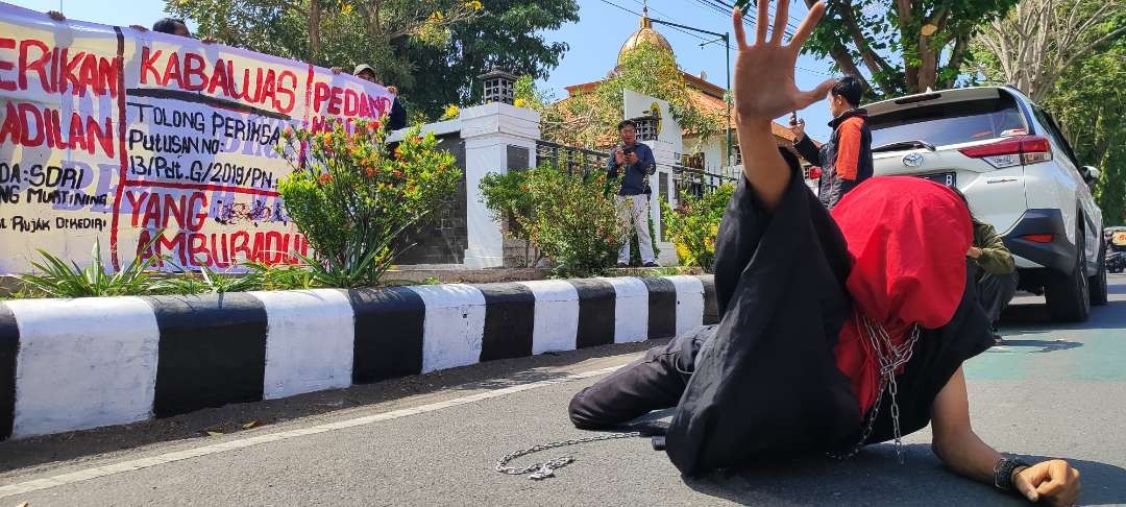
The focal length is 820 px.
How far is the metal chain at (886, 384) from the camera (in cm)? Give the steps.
Edge pixels: (865, 317), (845, 459)
Actual size ≈ 37.8 cm
Apparent size = √((865 - 845)² + (459 - 317)²) = 143 px
Depth = focal length · actual size / apparent size = 820 · 37.8 / 143 = 216.8 cm
